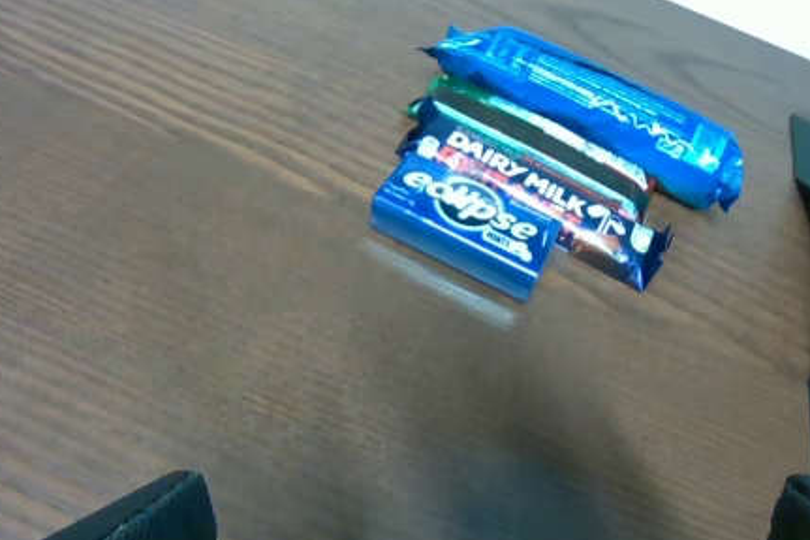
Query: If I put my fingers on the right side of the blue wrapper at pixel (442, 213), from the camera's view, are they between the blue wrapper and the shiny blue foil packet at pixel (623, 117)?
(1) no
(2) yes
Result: (2) yes
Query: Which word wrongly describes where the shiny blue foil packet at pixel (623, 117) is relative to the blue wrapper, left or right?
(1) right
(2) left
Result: (2) left
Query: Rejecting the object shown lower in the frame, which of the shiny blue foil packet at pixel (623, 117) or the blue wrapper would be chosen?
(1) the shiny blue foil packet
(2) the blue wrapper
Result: (1) the shiny blue foil packet
